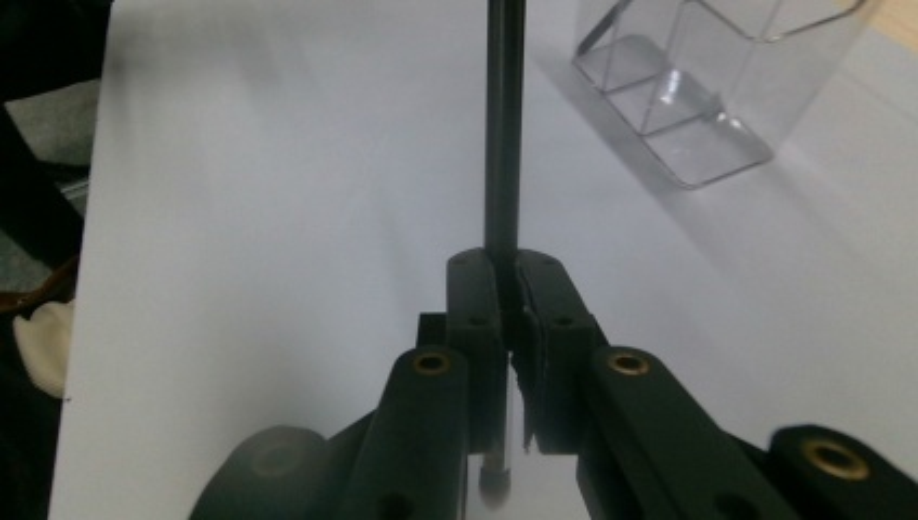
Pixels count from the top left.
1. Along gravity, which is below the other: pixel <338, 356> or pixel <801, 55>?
It's pixel <338, 356>.
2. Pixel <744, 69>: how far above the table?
Its height is 7.3 centimeters.
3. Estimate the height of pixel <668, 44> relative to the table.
It's 6.1 centimeters up.
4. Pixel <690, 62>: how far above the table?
It's 6.1 centimeters up.
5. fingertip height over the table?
I'd estimate 10.0 centimeters.
